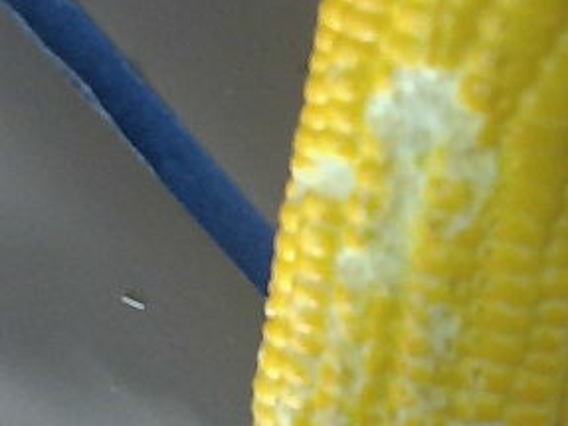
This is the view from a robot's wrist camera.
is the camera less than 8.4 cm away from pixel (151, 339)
nope

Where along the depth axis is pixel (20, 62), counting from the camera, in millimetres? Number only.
163

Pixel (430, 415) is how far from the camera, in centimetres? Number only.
11.6

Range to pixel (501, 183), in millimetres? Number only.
111

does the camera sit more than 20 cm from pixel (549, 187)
nope

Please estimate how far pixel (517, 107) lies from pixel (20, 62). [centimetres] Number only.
9.2

